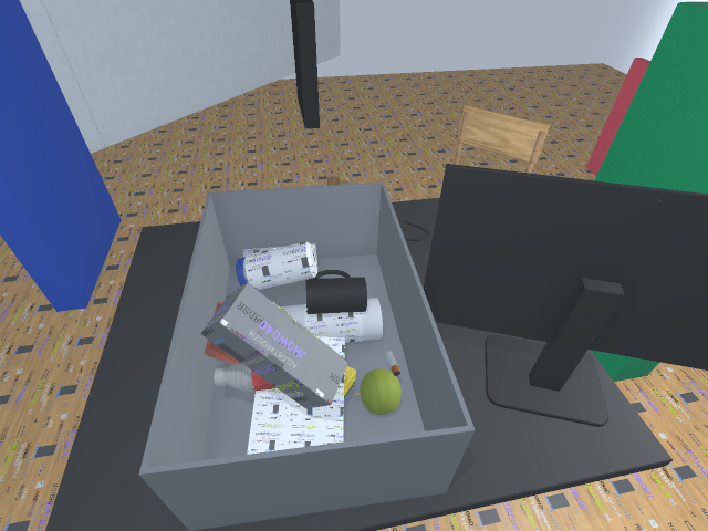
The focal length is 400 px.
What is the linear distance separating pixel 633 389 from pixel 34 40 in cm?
324.9

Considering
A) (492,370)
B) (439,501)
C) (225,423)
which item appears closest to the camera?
(439,501)

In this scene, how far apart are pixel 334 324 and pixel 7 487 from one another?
1.572 metres

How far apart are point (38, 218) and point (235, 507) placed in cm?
183.8

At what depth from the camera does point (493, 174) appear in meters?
0.544

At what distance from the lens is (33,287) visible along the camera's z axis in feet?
7.322

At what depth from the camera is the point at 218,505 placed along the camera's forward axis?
0.552 m

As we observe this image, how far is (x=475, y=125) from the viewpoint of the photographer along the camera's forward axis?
2054mm

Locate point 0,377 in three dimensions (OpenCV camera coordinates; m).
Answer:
(-1.593, 0.506, 1.812)

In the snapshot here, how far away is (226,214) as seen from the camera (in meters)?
0.933

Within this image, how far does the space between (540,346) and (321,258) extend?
1.836 ft

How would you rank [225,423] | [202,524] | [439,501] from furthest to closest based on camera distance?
1. [225,423]
2. [439,501]
3. [202,524]

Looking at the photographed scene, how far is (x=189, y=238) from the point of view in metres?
1.125

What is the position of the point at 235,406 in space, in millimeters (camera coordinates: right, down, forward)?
(-223, 264, 753)

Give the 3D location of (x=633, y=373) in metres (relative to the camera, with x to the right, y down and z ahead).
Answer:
(1.257, 0.485, 1.808)

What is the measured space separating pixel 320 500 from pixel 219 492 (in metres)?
0.152

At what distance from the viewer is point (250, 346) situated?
1.776ft

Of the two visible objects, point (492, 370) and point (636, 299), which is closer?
point (636, 299)

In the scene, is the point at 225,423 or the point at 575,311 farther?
the point at 225,423

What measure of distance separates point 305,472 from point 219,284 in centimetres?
50.9

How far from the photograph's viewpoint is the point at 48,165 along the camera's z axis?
1926 mm

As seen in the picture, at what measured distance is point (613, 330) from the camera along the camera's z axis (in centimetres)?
67.9

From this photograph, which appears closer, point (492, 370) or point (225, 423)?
point (225, 423)
